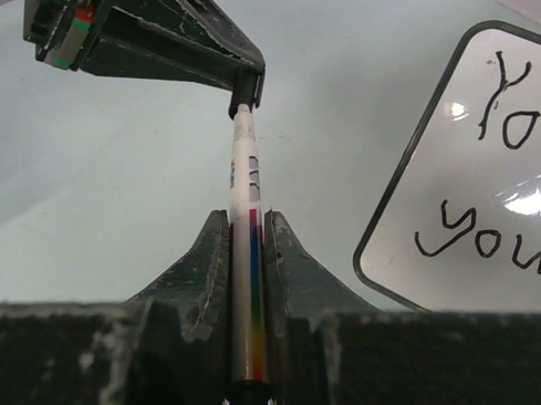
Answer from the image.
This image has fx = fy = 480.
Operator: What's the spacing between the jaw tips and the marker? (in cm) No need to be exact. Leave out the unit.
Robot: 7
